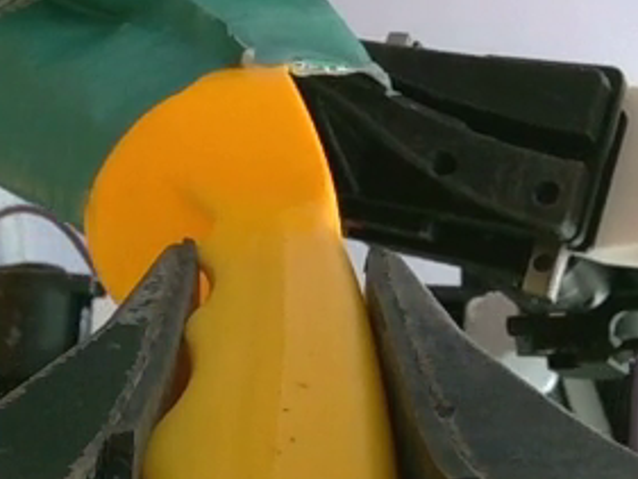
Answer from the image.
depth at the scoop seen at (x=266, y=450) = 88 millimetres.
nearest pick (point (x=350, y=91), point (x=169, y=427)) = Point (x=169, y=427).
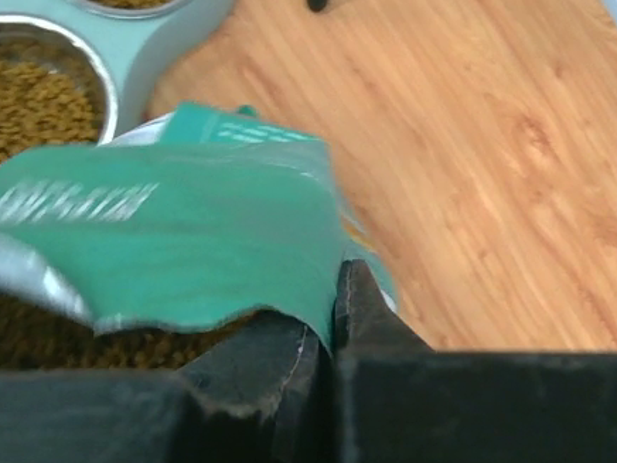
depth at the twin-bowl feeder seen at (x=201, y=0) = 457 millimetres.
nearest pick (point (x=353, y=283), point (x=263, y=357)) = Point (x=263, y=357).
